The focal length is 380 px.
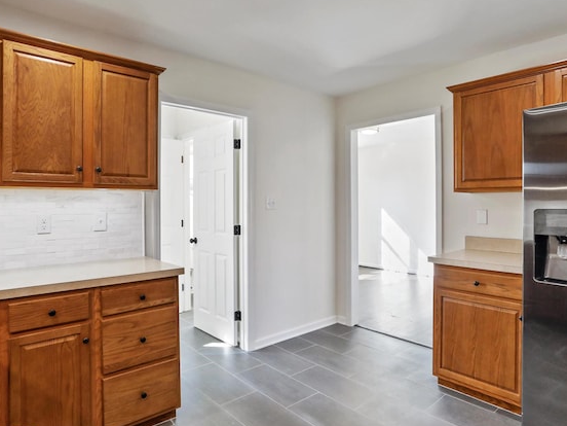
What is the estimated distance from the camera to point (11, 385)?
174cm

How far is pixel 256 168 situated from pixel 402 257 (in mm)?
4529

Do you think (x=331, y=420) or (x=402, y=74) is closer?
(x=331, y=420)

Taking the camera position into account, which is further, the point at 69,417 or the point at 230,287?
the point at 230,287

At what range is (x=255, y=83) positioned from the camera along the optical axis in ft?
11.0

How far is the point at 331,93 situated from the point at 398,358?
2612mm

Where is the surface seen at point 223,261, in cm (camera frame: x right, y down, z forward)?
(-56, 45, 352)

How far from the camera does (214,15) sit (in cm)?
231

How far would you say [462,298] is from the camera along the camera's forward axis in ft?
8.17

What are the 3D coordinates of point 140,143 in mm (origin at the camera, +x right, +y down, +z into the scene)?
(-906, -439, 2375)

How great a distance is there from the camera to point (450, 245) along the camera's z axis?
313 cm

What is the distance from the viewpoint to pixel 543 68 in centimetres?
236

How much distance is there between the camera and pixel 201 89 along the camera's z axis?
2.99 meters

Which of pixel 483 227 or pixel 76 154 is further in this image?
pixel 483 227

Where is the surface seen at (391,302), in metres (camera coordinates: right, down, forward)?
(1.42, 1.16, 4.95)

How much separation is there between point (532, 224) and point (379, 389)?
148 centimetres

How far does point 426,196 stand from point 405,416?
16.1 feet

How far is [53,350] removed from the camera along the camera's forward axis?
1.85 metres

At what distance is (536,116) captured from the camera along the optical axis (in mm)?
2004

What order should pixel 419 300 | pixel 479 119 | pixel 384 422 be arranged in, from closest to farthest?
1. pixel 384 422
2. pixel 479 119
3. pixel 419 300

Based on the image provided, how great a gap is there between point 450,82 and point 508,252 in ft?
4.75

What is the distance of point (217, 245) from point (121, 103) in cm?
167

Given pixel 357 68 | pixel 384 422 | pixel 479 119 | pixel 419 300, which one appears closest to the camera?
pixel 384 422
